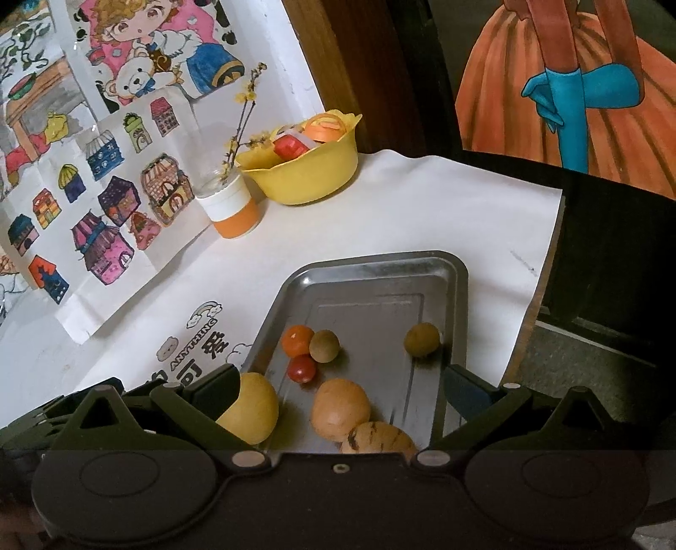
**Which of the spot at pixel (309, 67) or the steel tray at pixel (448, 271) is the shorter distance from the camera?**
the steel tray at pixel (448, 271)

**I'd like the distance from the camera to the spot at pixel (481, 355).**
24.0 cm

**The spot at pixel (308, 127) vs the spot at pixel (218, 474): is the first one farther from the camera? True or false?**
true

**Which is nearest the camera out of the spot at pixel (162, 454) and the spot at pixel (92, 233)?**
the spot at pixel (162, 454)

